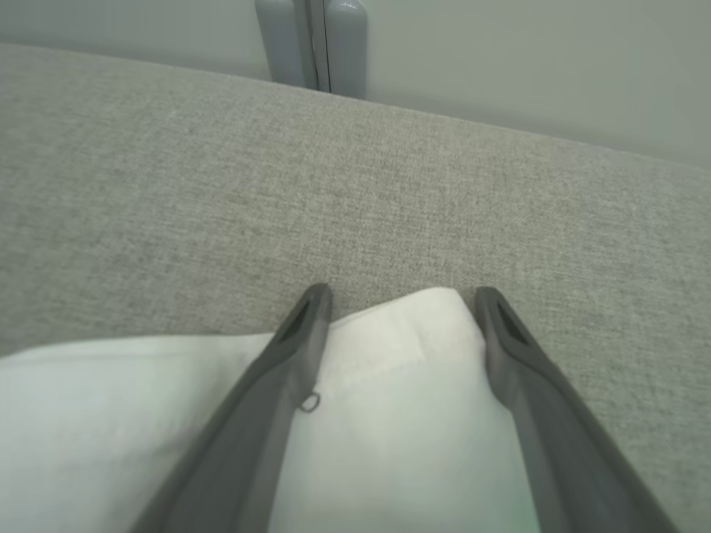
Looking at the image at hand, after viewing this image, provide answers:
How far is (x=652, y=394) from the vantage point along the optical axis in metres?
0.10

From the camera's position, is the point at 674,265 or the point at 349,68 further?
the point at 349,68

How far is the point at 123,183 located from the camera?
0.408 feet

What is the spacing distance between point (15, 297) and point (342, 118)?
11.6 centimetres

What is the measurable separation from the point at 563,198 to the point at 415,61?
0.31 metres

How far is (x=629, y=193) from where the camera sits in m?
0.13

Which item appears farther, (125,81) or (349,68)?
(349,68)

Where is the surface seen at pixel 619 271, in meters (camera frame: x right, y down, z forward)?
(0.090, 0.002, 0.116)

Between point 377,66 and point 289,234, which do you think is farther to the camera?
point 377,66

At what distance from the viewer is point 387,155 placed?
0.14m

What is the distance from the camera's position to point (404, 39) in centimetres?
36.6

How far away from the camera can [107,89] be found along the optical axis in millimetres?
150

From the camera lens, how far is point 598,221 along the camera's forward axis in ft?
0.41

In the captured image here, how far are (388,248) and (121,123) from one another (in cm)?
10.9

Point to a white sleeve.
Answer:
[101,414]

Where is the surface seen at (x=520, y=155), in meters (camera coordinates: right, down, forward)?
(0.066, -0.044, 0.140)

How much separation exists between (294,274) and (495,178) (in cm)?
8.2

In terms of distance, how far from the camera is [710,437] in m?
0.09
